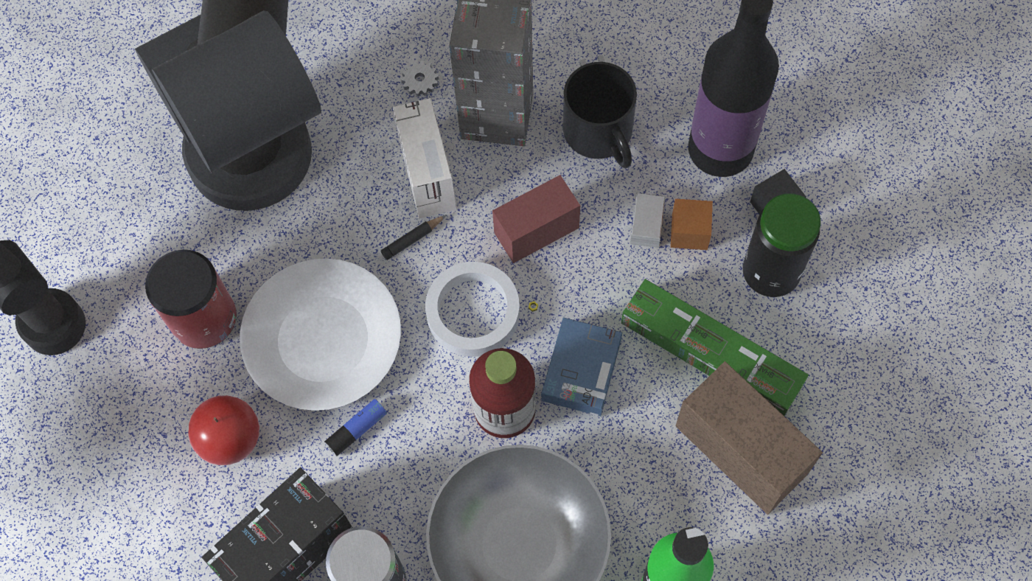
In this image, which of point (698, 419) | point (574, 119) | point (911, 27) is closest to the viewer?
point (698, 419)

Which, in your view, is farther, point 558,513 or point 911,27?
point 911,27

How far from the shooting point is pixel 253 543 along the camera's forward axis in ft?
4.546

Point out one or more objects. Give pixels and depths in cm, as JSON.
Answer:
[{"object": "battery", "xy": [355, 427], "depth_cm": 149.6}, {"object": "plate", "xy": [320, 334], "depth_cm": 155.3}]

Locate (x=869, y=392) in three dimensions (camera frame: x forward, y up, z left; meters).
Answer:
(1.521, -0.109, -0.378)

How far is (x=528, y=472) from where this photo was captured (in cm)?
147.3

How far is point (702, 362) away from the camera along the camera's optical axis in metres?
1.507

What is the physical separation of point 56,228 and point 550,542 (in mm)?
663

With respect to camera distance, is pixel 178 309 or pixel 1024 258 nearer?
pixel 178 309

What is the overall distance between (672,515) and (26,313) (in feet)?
2.304

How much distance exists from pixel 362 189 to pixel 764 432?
1.760 feet

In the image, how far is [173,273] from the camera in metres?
1.468

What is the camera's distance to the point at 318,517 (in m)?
1.393

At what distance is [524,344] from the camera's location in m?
1.548

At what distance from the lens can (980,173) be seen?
5.292 ft

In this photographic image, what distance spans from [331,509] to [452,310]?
0.917 ft

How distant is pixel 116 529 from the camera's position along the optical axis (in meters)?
1.482

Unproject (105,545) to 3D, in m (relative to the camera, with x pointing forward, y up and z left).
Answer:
(1.476, -0.265, 0.427)
